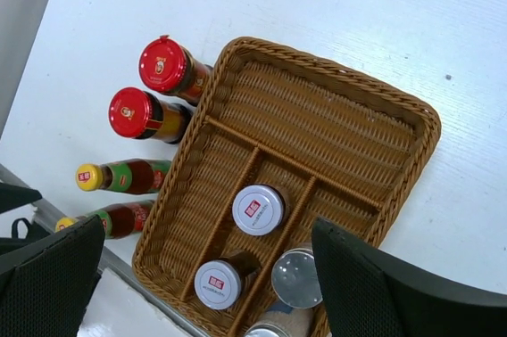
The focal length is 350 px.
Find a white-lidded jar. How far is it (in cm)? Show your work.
Position in the image: (260, 205)
Edges: (232, 209), (286, 209)
Apparent size = 286 - 232 = 54 px
Physical size ≈ 6.6 cm
Depth = focal length × physical size / apparent size = 350 × 6.6 / 54 = 42.8 cm
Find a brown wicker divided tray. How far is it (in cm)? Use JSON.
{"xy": [287, 118], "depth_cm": 50.2}
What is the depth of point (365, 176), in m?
0.46
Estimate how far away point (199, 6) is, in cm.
56.0
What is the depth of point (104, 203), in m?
0.64
